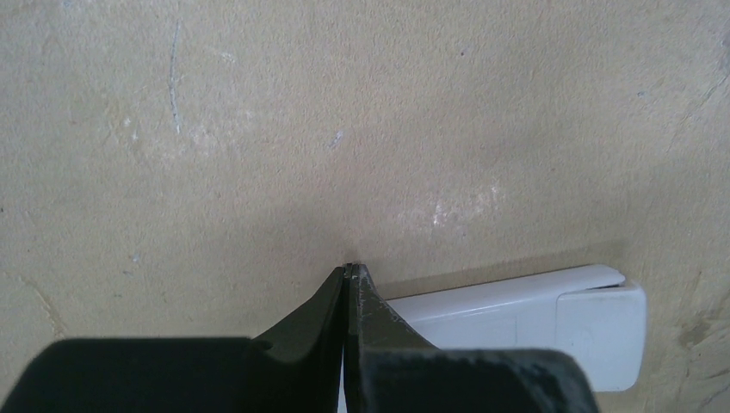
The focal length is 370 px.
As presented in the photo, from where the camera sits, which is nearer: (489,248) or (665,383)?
(489,248)

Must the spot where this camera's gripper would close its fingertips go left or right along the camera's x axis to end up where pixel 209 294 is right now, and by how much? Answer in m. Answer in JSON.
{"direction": "left", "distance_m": 0.057}

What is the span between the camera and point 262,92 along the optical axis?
12.9 cm

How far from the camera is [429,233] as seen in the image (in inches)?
5.88

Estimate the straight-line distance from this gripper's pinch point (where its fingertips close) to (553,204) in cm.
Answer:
8.7

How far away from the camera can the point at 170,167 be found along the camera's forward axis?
134 millimetres

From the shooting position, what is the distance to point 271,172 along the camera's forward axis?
137 mm

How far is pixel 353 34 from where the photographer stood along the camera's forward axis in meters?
0.126

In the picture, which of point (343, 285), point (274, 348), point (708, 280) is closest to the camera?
point (274, 348)

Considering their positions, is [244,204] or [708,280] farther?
[708,280]

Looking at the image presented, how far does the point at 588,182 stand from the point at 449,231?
5.9 centimetres

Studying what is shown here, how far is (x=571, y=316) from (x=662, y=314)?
6.4cm

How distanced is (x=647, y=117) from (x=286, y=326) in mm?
153

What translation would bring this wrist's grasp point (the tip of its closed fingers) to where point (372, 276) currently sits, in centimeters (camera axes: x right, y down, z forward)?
(0.9, 0.3, 0.5)

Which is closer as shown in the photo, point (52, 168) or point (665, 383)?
point (52, 168)

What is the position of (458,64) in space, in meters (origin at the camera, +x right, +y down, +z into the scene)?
(0.031, -0.052, 0.131)

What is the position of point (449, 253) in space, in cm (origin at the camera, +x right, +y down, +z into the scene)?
(3.3, 1.8, 15.3)

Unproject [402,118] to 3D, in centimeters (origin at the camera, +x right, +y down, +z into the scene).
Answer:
(1.2, -3.3, 13.5)

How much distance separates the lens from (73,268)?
5.58 inches

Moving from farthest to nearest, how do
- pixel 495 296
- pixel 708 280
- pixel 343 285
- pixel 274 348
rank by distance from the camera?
pixel 708 280 > pixel 495 296 > pixel 343 285 > pixel 274 348

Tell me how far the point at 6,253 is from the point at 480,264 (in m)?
0.184

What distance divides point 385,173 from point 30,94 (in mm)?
124

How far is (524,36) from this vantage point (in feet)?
0.428

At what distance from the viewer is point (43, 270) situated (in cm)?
14.1

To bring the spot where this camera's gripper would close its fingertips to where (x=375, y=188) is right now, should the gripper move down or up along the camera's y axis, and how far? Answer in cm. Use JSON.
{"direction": "up", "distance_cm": 3.2}

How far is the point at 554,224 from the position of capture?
153 mm

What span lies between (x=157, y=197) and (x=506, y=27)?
0.140 metres
